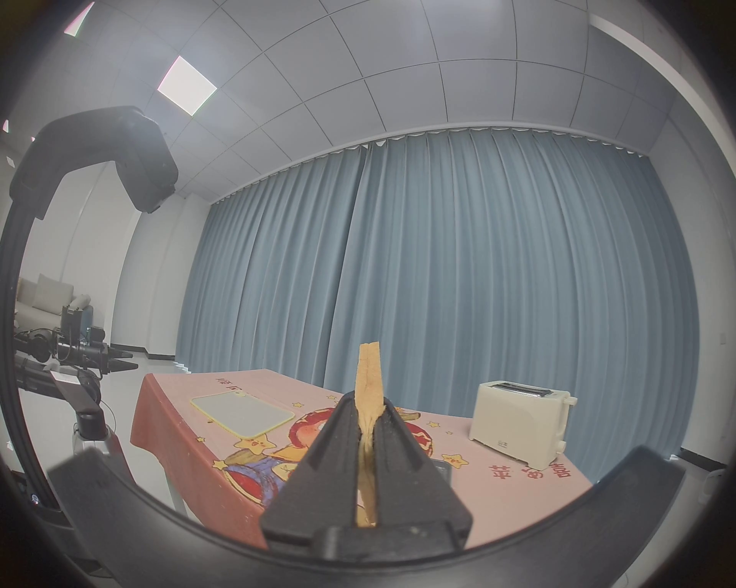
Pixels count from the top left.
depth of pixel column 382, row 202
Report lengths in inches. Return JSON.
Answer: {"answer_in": 57.5}
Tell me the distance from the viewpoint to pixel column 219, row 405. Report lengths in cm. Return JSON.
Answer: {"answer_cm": 41.9}
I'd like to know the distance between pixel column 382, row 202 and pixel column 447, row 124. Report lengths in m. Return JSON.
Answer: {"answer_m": 1.041}
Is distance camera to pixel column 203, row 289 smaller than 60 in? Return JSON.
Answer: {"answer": false}
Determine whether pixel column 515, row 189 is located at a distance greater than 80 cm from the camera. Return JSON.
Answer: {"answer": true}
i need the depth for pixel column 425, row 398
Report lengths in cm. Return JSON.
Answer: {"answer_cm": 106.0}
